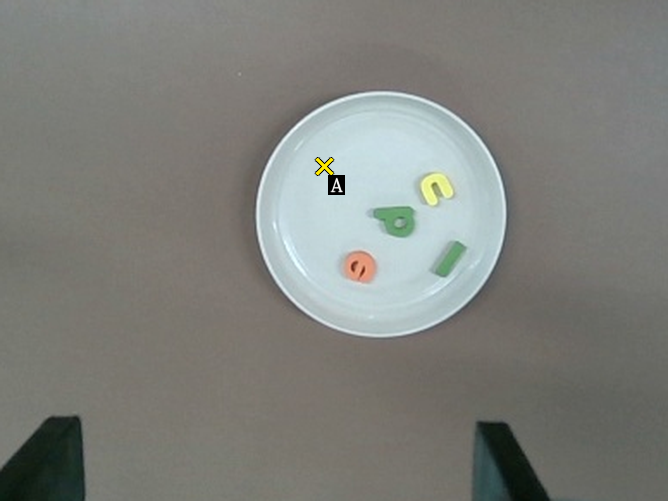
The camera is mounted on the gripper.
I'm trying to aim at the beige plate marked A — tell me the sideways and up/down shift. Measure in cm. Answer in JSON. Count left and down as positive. {"left_cm": -1.2, "down_cm": -3.8}
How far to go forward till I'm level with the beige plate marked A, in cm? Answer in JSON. {"result_cm": 38.5}
